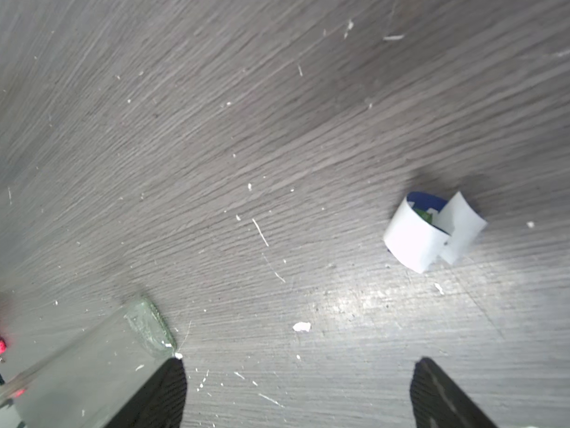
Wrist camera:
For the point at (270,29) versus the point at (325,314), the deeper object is the point at (325,314).
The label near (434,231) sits 0.111 m from the camera.
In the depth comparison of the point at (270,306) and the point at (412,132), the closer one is the point at (412,132).
